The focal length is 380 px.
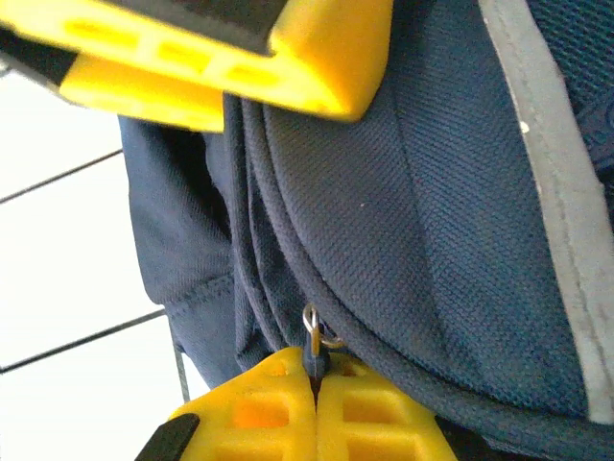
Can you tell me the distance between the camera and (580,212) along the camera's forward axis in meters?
0.063

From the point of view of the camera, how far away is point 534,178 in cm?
6.7

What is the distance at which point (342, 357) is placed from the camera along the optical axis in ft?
0.283

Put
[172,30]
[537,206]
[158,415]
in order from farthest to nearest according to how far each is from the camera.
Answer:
[158,415] > [537,206] > [172,30]

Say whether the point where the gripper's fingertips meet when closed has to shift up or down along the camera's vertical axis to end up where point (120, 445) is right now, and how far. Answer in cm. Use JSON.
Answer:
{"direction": "down", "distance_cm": 6.2}

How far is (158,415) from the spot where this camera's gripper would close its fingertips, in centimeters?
11.6

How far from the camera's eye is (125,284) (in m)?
0.194

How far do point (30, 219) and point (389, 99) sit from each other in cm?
22.8

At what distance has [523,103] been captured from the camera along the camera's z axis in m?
0.072

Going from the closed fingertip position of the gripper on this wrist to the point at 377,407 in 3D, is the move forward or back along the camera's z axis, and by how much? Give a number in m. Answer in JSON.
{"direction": "back", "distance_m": 0.022}

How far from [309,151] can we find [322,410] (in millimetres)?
49

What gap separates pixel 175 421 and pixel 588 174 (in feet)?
0.268

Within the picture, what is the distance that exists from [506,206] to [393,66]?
0.039 meters

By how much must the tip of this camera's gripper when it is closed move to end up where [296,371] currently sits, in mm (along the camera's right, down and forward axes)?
(-4, -5, -13)

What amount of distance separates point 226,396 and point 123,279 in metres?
0.149

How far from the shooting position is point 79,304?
0.646 ft

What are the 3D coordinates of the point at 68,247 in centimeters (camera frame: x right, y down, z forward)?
(-13.2, 0.7, 20.9)

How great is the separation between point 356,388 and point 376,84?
61mm

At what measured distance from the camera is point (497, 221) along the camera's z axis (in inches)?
2.65

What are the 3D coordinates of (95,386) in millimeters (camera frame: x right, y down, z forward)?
(-103, 74, 182)

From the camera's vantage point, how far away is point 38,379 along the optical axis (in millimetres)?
190

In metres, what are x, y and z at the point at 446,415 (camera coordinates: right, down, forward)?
(0.023, 0.030, 0.062)

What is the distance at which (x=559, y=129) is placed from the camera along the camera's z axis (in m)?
0.069

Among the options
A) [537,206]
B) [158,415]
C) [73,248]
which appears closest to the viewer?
[537,206]

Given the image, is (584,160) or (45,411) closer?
(584,160)

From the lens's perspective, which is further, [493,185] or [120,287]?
[120,287]

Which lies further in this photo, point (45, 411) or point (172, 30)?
point (45, 411)
